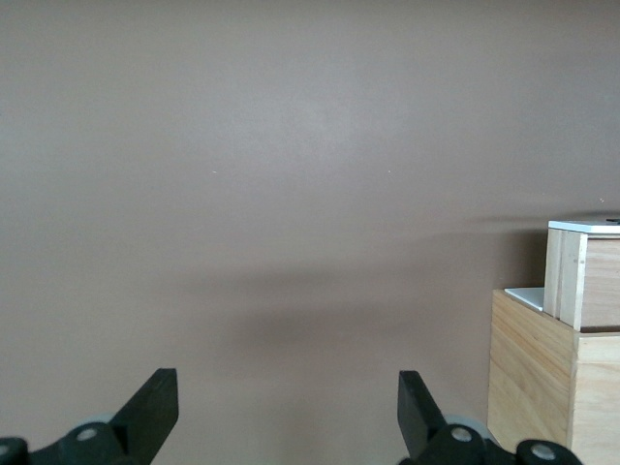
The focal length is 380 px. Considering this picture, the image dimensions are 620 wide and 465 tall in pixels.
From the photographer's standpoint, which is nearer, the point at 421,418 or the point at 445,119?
the point at 421,418

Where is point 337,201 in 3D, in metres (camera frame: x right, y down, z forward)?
(0.039, -0.055, 0.599)

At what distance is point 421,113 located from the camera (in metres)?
0.582

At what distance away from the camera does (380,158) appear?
59.1cm

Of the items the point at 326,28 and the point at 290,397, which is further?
the point at 290,397

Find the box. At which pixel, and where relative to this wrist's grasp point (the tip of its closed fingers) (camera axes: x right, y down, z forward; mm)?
[553,378], offset (317, 118, 310)

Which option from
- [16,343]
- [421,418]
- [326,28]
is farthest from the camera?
[16,343]

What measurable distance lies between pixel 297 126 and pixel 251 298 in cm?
28.6

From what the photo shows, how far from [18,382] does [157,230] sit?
354 millimetres

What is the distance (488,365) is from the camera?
64.7cm

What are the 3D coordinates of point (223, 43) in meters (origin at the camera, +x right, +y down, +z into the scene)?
(-0.134, -0.290, 0.559)

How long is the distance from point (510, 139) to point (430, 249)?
21.4 centimetres

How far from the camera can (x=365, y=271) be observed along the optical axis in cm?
61.7

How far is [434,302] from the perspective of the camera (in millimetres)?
629

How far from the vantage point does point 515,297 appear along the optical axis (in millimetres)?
589

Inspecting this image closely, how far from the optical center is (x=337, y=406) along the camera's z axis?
0.648 metres

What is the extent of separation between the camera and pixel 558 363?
0.464 meters

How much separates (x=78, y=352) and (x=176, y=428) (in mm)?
210
